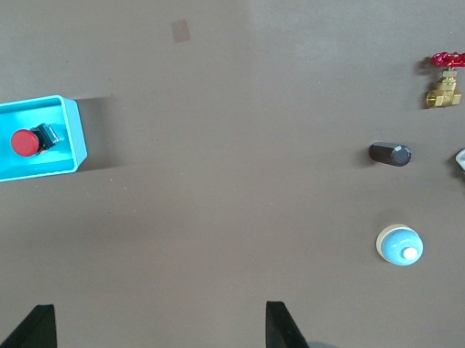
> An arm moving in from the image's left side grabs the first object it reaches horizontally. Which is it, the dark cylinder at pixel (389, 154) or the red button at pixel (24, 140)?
The red button
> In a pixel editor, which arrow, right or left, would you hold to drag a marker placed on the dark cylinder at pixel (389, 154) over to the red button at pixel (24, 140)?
Left
